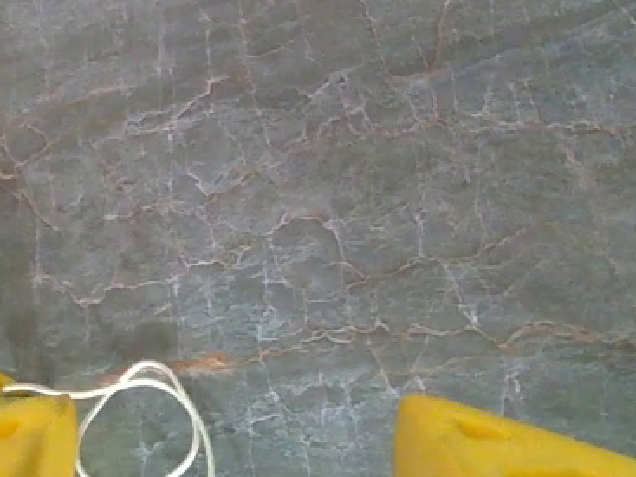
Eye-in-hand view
range to point (14, 262)	25.5 centimetres.
point (525, 177) depth from viewpoint	19.0 centimetres.
depth order point (584, 224) vs point (66, 271) - farther	Point (66, 271).
distance camera to point (267, 54)	22.8 centimetres.
